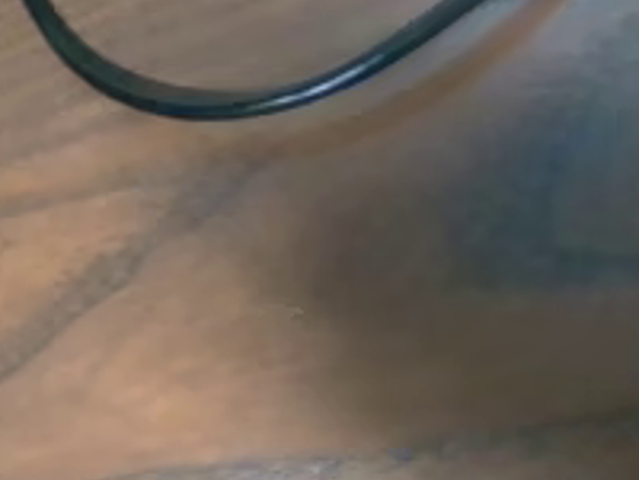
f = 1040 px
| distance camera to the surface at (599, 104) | 193 millimetres. |
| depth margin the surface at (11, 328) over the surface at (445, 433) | 34 millimetres. |
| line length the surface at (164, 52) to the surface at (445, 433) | 100 millimetres. |
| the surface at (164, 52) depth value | 225 millimetres. |
